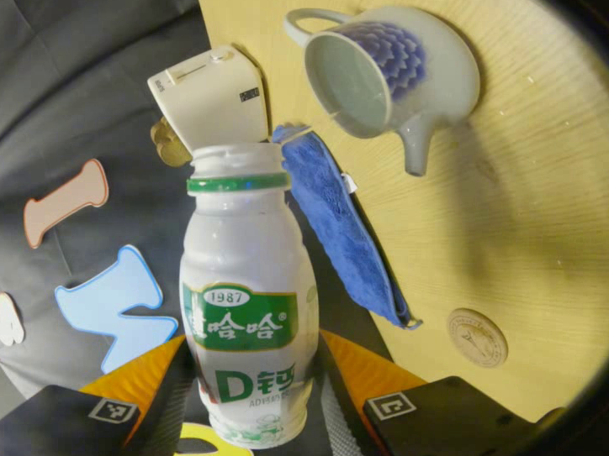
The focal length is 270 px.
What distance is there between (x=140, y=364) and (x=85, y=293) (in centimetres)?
60.9

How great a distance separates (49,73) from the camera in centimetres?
38.5

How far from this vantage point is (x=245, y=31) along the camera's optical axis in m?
0.304

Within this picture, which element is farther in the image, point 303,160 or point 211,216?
point 303,160

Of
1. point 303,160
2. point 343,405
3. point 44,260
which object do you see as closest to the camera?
point 343,405

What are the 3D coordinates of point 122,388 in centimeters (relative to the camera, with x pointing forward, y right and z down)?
(6.8, -6.5, 7.3)

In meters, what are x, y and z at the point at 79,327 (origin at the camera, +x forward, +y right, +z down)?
(0.463, -0.552, 0.305)

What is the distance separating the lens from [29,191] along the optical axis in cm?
49.8

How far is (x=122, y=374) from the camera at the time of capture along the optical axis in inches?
3.03

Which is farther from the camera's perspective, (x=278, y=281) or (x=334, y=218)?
(x=334, y=218)

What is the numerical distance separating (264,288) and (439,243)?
0.727 ft

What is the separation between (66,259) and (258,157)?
720mm

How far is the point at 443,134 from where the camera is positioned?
170 millimetres

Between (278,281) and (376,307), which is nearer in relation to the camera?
(278,281)

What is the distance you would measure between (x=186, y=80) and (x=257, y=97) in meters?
0.124

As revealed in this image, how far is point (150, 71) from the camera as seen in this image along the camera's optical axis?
0.561 meters

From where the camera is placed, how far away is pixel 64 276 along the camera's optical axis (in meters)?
0.479

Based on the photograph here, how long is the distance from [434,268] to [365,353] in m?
0.203

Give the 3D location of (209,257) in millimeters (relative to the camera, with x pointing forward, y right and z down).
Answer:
(88, -32, 12)

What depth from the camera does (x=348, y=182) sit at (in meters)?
0.348

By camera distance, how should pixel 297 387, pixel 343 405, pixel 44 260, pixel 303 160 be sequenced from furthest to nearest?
pixel 44 260 → pixel 303 160 → pixel 297 387 → pixel 343 405

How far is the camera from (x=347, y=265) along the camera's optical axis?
421 mm
